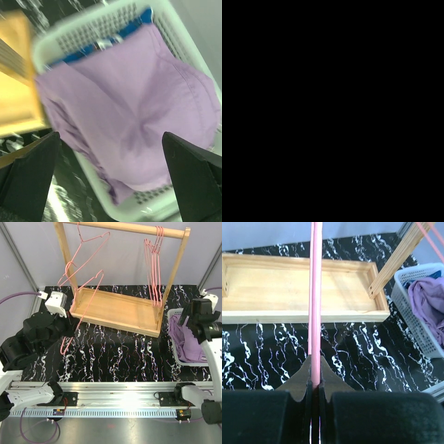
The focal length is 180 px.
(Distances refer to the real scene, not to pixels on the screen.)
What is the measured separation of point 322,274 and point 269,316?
0.28 metres

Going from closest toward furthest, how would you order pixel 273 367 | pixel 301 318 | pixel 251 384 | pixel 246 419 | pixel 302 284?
pixel 246 419, pixel 251 384, pixel 273 367, pixel 301 318, pixel 302 284

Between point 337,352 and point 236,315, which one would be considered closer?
point 236,315

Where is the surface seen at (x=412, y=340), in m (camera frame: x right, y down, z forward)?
(0.289, 0.028, 0.675)

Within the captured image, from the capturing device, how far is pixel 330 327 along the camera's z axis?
612 mm

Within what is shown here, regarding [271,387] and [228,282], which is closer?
[271,387]

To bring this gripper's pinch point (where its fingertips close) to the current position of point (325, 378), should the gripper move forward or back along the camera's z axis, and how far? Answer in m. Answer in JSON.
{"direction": "back", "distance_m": 0.056}

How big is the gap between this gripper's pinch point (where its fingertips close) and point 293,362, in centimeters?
40.4

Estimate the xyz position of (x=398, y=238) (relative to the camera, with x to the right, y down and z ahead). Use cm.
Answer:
(32.3, -47.1, 91.6)

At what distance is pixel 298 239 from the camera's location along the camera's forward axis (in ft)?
2.40

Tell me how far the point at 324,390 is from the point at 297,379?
0.02m

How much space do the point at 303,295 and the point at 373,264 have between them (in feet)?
0.99

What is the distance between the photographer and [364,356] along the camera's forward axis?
1.967 ft

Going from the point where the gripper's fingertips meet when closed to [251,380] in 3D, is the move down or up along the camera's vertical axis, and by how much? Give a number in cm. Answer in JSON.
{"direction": "down", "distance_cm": 11.1}

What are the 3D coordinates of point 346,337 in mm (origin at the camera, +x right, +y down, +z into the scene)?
(43, 15, 612)

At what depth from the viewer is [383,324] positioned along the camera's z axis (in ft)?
2.21

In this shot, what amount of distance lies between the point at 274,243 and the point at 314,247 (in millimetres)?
724

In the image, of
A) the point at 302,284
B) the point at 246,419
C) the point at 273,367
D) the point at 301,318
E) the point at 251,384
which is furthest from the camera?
the point at 302,284

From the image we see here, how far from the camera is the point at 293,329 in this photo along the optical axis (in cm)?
57.4

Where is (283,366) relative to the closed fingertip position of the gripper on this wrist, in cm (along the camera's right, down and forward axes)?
(-13.3, 7.8, 37.1)

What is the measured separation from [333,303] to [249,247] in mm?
388

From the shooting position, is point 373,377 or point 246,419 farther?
point 373,377

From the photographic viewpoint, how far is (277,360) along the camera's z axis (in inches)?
20.57

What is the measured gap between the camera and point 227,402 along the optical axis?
31 mm

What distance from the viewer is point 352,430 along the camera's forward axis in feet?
0.10

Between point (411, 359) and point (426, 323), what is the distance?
0.13 metres

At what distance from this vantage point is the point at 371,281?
719mm
